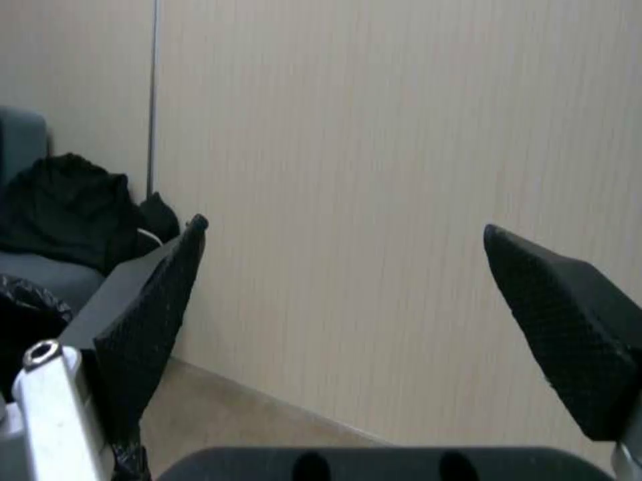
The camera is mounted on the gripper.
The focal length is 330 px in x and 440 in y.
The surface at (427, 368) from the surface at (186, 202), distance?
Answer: 75.9 cm
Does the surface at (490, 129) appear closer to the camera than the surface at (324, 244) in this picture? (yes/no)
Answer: yes
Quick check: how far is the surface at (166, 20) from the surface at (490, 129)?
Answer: 91.1 cm
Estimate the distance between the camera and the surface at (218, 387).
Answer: 95.4 cm
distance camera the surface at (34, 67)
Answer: 111.8 cm
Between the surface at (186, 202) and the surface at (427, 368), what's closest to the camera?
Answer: the surface at (427, 368)
